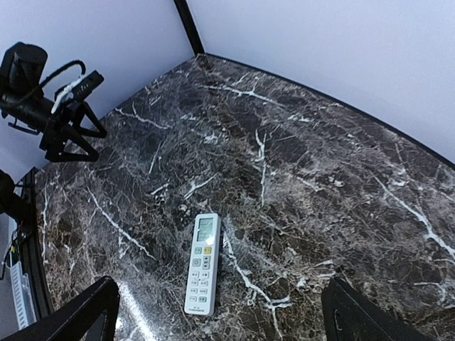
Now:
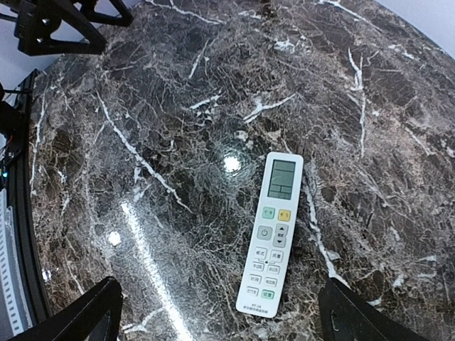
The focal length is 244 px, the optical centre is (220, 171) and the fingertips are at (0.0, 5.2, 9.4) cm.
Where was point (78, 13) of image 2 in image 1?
[76, 132]
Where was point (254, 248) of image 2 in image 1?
[191, 272]
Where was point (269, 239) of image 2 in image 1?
[200, 266]
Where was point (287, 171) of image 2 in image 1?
[208, 224]
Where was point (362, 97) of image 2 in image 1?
[263, 164]
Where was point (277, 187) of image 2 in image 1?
[203, 235]
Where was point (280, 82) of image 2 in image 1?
[207, 167]
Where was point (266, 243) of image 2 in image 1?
[198, 268]
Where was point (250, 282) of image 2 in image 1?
[191, 293]
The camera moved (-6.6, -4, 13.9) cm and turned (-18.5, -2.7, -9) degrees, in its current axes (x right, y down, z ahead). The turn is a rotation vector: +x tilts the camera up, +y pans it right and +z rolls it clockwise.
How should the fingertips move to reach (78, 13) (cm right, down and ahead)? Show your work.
Match in image 1: (76, 132)
Lens distortion: too large to triangulate
Estimated depth ≈ 15.5 cm
Right of the camera ≈ -12.3 cm
Down from the camera ≈ -13.6 cm
Offset = (right, down, depth) - fingertips = (-12.3, -13.6, 15.5) - (0.0, 5.2, 9.4) = (-12.3, -18.8, 6.1) cm
Would the fingertips close on that exact spot? no
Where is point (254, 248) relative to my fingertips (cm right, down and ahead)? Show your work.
Match in image 1: (191, 272)
Lens distortion: too large to triangulate
Estimated depth ≈ 20.0 cm
Right of the camera ≈ 2.9 cm
Down from the camera ≈ 6.6 cm
Offset = (right, down, depth) - fingertips = (2.9, 6.6, 20.0) - (0.0, 5.2, 9.4) = (2.9, 1.4, 10.6) cm
Would the fingertips close on that exact spot? no
